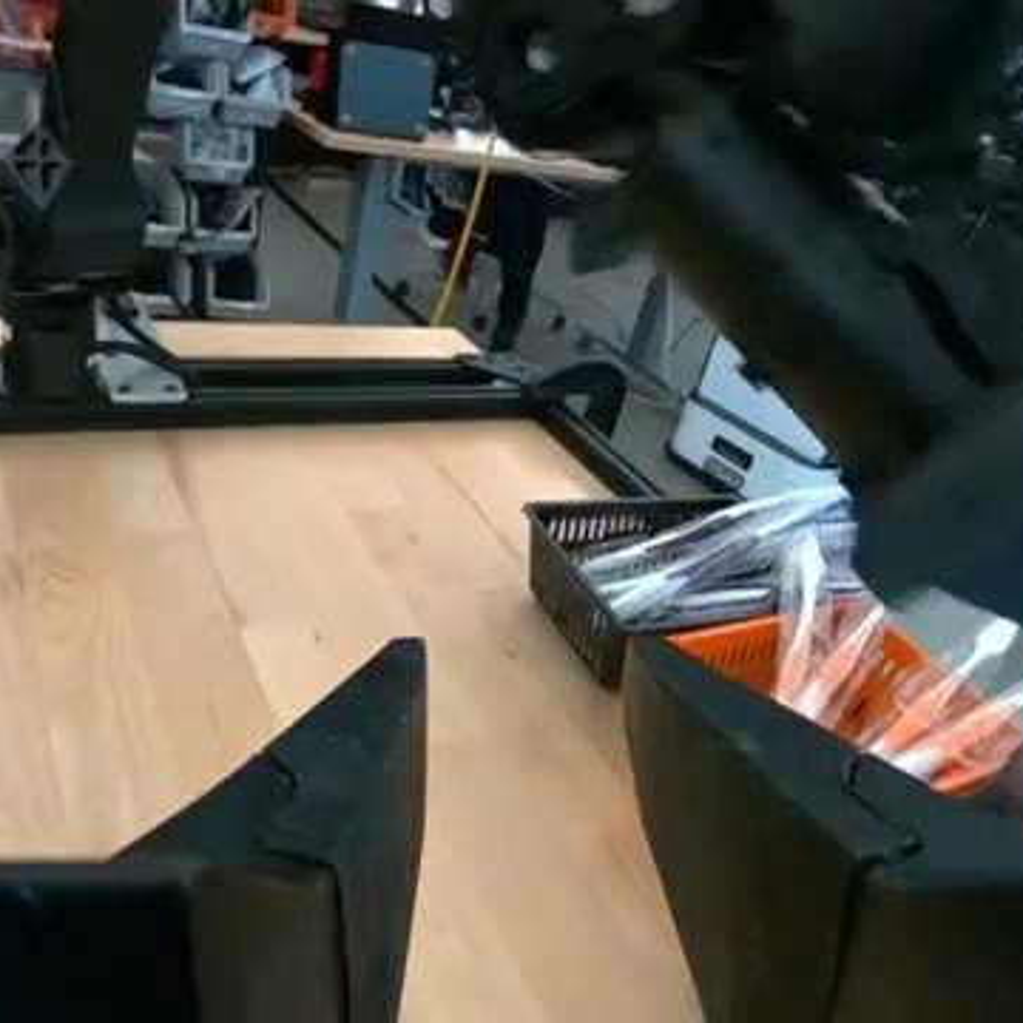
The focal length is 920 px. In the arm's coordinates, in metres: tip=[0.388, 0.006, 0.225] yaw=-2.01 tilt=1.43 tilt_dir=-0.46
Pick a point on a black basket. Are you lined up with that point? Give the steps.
Black basket: at (640, 569)
Spot straight below the gripper: below the picture
Offset right in the picture: about 0.135 m
Offset up in the picture: about 0.353 m
Picture right, in the arm's axes = (cos(yaw), sin(yaw)) = (cos(-2.01), sin(-2.01)) = (-0.425, -0.905)
Picture up, in the arm's axes = (-sin(yaw), cos(yaw)) = (0.905, -0.425)
Move = offset right * picture right + offset up * picture up = 0.135 * (-0.425, -0.905) + 0.353 * (0.905, -0.425) = (0.262, -0.272) m
Goal = tip + move = (0.388, 0.006) + (0.262, -0.272) = (0.650, -0.266) m
Distance to move = sqrt(0.262^2 + (-0.272)^2) = 0.378 m
Lined up (within 0.02 m)? 0.378 >= 0.02, so no
